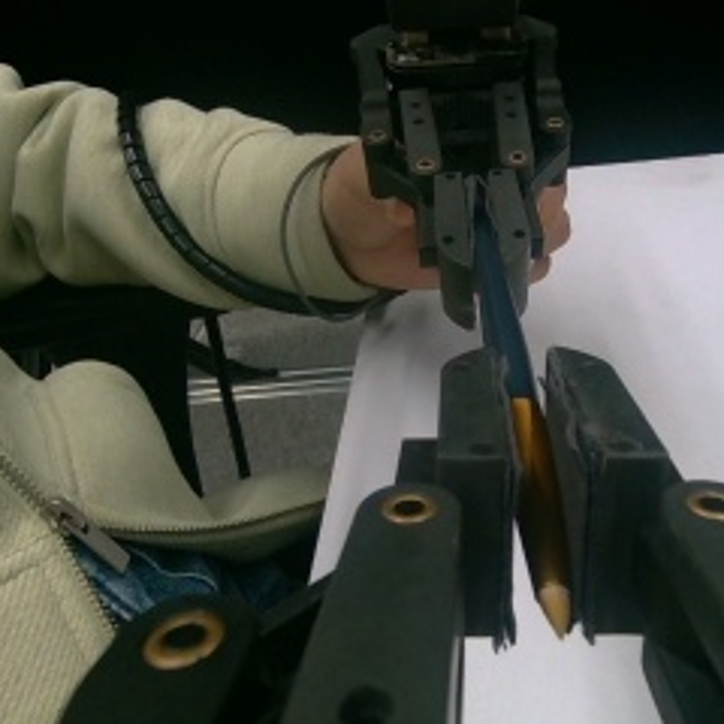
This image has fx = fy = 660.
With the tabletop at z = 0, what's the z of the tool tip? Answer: The drop is 0.125 m.
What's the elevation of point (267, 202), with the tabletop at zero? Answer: It's 0.081 m up.
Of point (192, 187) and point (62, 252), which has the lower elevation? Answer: Point (62, 252) is lower.
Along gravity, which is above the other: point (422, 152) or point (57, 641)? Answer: It's point (422, 152).
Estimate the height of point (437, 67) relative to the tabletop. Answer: Its height is 0.145 m.
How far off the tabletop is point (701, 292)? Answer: Its height is 0.000 m.
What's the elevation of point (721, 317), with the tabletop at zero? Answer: Its height is 0.000 m.
